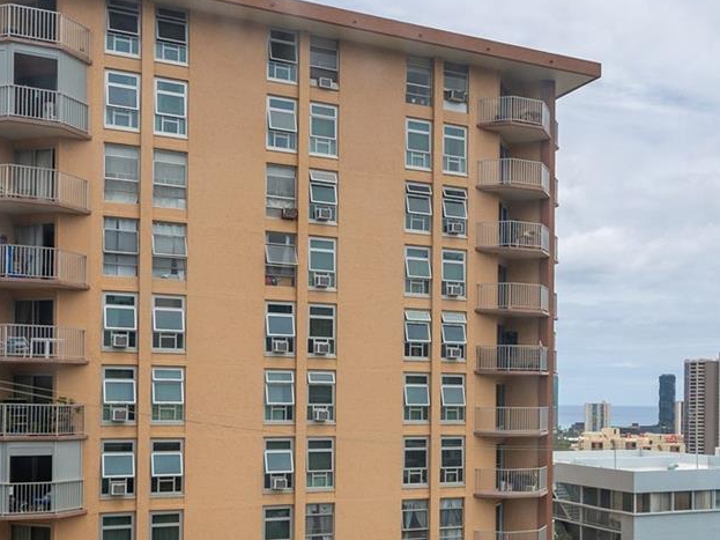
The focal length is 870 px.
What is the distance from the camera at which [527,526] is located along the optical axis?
1160 inches

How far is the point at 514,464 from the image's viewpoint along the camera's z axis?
30.3m

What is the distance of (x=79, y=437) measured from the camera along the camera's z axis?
80.6ft

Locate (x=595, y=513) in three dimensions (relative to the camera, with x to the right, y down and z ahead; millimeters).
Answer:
(11506, 11875, 41009)

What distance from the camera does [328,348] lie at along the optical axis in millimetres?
27485

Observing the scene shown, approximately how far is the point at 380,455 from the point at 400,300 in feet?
16.6

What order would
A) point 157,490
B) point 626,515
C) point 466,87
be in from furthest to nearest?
1. point 626,515
2. point 466,87
3. point 157,490

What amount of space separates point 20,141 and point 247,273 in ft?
23.7

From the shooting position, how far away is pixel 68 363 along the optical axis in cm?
2458

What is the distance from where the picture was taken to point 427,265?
29.1 m

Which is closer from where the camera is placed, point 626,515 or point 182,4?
point 182,4

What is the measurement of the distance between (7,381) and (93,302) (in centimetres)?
328

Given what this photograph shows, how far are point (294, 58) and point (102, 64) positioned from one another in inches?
223

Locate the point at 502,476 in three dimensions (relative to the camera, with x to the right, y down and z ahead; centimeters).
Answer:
(492, 712, 2933)

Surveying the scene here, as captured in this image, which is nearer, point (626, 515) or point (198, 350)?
point (198, 350)

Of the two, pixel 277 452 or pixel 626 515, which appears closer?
pixel 277 452

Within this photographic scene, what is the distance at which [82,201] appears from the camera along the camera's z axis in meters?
25.3

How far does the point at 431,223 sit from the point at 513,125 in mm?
4520

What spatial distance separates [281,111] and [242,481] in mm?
11343

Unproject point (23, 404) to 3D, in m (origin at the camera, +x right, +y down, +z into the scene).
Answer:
(-8.96, 3.66, 24.27)

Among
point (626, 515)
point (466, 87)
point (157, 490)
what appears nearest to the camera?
point (157, 490)

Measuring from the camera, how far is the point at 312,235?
27615mm

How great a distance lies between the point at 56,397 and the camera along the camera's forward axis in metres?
24.9
